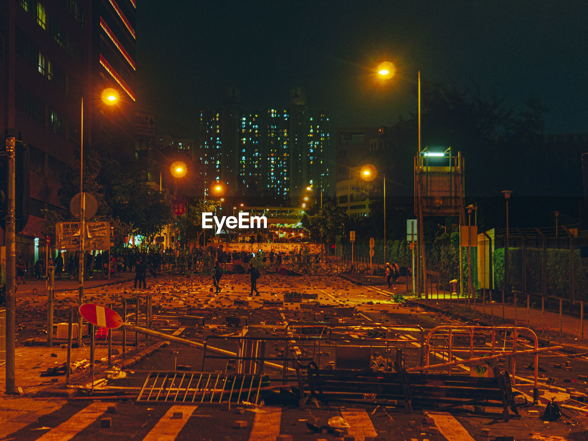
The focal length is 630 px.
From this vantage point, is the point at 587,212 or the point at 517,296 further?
the point at 517,296

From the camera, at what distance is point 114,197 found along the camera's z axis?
49.9 meters

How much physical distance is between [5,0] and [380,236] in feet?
154

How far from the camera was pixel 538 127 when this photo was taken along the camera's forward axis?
62.7m

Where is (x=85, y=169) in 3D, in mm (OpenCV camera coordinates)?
(-15906, -3857, 47882)

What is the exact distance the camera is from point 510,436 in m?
7.17

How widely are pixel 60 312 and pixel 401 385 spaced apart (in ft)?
53.9

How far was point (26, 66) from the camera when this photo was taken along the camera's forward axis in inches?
1895

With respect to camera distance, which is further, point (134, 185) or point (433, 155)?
point (134, 185)

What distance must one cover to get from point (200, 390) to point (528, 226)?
179ft

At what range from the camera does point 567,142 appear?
2604 inches

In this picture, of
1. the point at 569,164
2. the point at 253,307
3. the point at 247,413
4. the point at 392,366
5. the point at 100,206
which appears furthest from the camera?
the point at 569,164

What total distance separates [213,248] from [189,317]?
46233mm

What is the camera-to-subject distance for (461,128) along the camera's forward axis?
6430cm

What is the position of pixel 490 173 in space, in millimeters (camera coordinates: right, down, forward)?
(19085, -4520, 61640)

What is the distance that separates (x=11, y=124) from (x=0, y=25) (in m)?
7.04

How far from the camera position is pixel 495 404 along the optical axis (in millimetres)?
8624

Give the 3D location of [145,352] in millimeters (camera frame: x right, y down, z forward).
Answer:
(-3111, 2755, 13154)

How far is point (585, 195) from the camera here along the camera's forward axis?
9175 millimetres

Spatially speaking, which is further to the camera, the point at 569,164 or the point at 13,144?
the point at 569,164

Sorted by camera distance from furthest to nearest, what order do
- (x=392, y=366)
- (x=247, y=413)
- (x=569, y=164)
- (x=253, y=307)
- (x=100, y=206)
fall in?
(x=569, y=164) → (x=100, y=206) → (x=253, y=307) → (x=392, y=366) → (x=247, y=413)

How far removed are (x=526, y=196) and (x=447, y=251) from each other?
25.3 m

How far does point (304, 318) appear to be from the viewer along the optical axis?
19.7 meters
